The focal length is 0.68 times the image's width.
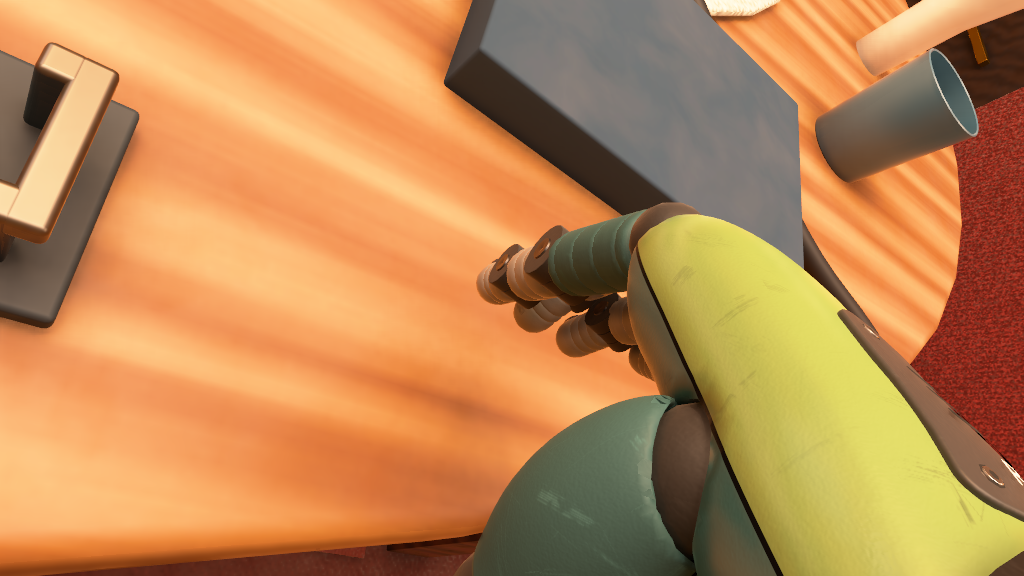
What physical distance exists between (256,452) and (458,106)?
0.171 m

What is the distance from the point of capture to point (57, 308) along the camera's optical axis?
0.586ft

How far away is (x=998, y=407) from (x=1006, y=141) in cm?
46.1

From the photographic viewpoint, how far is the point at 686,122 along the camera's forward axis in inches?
14.53

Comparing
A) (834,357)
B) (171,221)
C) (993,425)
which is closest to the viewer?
(834,357)

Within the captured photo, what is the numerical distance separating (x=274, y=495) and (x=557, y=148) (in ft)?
0.640

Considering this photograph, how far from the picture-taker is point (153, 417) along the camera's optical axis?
19.1 centimetres

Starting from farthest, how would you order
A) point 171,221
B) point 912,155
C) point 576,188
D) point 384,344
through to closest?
point 912,155 > point 576,188 > point 384,344 > point 171,221

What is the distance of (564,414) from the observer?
286 mm

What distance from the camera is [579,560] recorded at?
0.323 ft

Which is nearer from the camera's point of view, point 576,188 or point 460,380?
point 460,380

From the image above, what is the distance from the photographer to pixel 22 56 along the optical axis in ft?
0.657

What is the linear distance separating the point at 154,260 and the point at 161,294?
1.1 centimetres

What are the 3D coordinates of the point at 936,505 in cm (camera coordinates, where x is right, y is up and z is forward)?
(4.5, -2.3, 7.4)

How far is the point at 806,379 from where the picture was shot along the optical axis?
0.090 metres

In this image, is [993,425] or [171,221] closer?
[171,221]

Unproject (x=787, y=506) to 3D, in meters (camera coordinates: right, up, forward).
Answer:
(0.031, -0.024, 0.078)

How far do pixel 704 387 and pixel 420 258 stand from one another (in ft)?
0.590

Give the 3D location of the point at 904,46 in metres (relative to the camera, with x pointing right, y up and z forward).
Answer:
(0.367, 0.226, 0.655)

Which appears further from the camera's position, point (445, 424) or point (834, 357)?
point (445, 424)

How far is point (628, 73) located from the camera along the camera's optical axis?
0.349m

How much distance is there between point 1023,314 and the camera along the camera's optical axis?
3.548ft

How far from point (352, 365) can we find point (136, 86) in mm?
110
